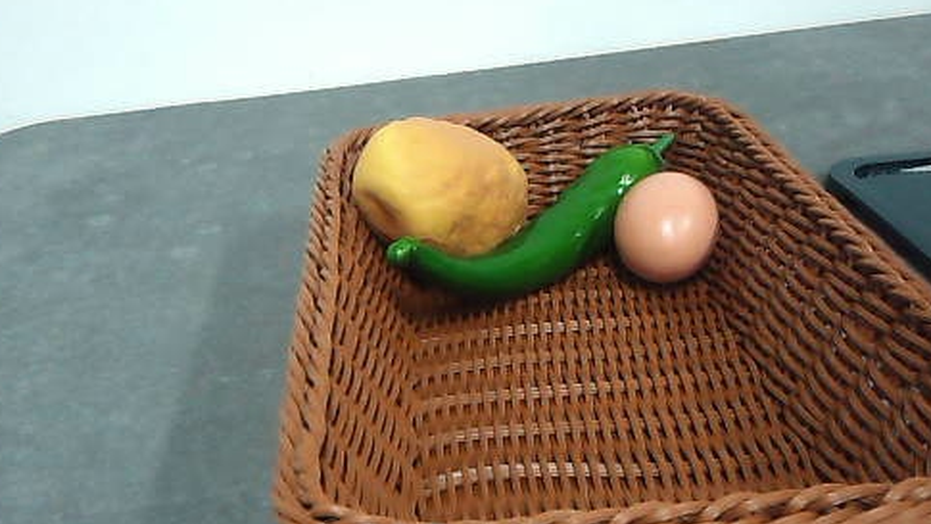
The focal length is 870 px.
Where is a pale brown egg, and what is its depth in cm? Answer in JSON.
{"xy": [667, 214], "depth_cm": 36.3}
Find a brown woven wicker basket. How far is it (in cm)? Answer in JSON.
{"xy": [757, 434], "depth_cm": 29.8}
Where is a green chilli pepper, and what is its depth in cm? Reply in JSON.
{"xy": [569, 233], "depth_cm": 38.3}
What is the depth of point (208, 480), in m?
0.319
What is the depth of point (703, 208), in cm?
36.4
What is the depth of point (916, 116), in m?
0.543
